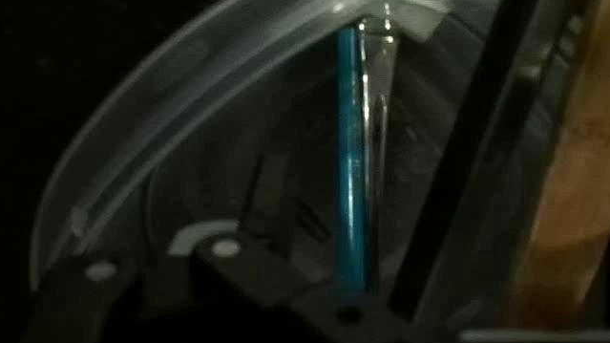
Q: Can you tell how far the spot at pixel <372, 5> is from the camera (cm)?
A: 22.3 cm
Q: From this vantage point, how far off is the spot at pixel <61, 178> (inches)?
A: 9.6 in
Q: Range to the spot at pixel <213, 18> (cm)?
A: 22.6 cm
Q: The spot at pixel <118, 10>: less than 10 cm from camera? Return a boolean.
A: false
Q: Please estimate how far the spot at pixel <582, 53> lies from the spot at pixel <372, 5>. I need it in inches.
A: 4.3 in
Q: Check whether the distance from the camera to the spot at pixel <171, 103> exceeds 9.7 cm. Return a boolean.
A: true
